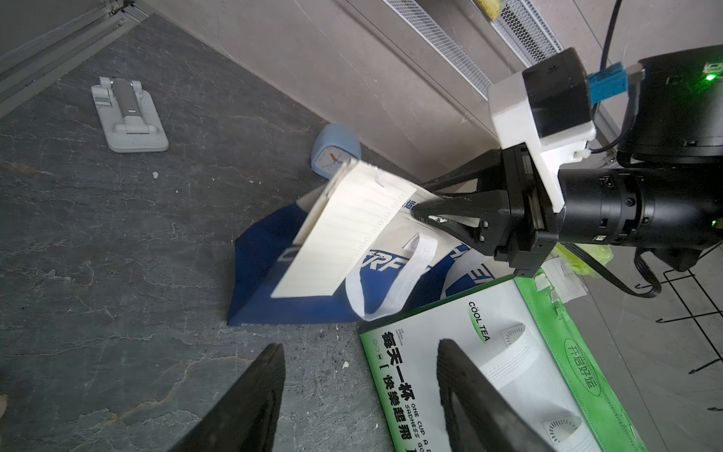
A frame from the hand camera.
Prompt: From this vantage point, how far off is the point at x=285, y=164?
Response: 50.3 cm.

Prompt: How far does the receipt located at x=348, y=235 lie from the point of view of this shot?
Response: That's 21.7 cm.

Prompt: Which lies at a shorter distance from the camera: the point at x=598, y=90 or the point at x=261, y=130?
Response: The closer one is the point at x=598, y=90.

